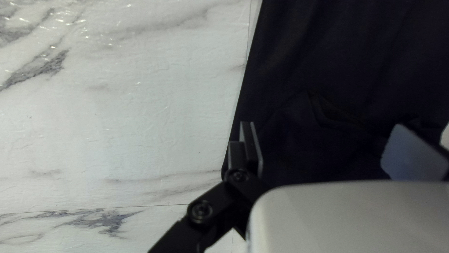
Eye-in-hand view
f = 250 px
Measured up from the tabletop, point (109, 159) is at 0.0 in.
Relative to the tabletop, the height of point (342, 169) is 0.7 in.
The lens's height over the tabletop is 8.2 in.
